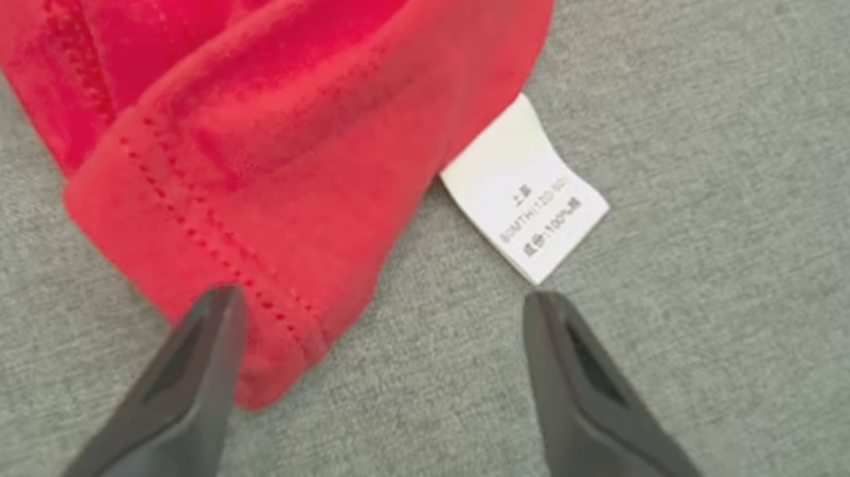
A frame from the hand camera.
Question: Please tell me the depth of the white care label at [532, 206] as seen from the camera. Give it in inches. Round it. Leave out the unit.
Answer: 6

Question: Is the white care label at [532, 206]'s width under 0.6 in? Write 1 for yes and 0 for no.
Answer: 0

